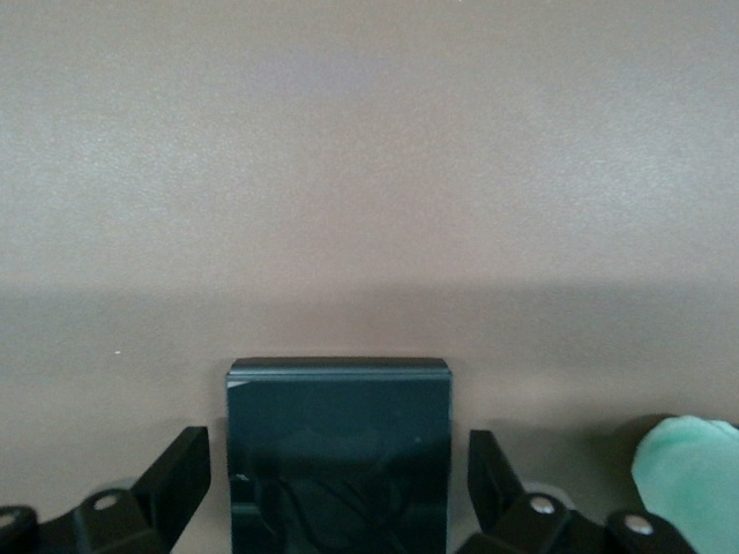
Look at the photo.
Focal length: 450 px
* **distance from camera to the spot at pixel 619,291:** 15.6 cm
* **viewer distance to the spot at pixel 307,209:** 15.1 cm
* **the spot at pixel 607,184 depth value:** 15.3 cm
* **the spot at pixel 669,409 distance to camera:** 16.0 cm
